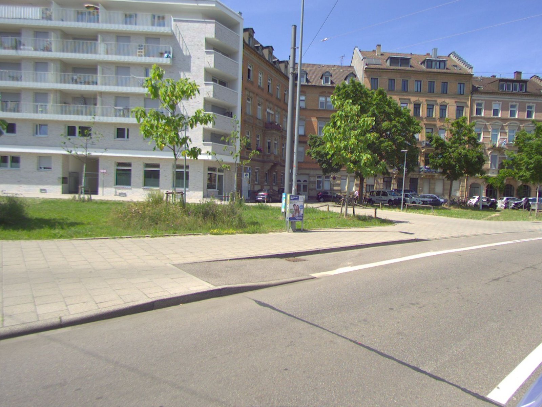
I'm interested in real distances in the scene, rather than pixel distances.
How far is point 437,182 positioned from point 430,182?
1.09 metres

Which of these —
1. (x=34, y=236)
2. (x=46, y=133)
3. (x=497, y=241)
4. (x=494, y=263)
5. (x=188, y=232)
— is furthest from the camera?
(x=46, y=133)

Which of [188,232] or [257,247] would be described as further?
[188,232]

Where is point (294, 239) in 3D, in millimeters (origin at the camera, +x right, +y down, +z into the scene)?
(698, 1045, 9989)

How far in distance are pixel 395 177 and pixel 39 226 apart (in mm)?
45200

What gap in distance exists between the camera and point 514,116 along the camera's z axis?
155 feet

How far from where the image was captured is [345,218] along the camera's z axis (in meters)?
16.7

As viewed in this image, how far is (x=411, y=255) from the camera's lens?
8.59 m

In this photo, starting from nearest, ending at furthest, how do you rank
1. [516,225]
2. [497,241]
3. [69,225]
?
[69,225] < [497,241] < [516,225]

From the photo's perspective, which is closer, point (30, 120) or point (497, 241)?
point (497, 241)

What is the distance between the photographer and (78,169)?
3632 centimetres

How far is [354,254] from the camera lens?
8729mm

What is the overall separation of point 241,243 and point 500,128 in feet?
173

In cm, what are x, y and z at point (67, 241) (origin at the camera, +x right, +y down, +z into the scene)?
(-463, 85, 794)

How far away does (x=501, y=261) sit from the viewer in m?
7.86

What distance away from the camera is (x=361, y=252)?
356 inches

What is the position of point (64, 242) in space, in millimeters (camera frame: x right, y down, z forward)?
(-4690, 848, 7922)

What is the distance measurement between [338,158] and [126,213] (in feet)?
35.9

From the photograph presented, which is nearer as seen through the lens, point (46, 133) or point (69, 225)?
point (69, 225)

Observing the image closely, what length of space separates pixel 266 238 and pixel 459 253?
17.6 ft

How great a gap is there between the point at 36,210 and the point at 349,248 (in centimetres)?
1285

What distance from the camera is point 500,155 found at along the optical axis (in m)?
47.4

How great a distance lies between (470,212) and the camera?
26.3 metres
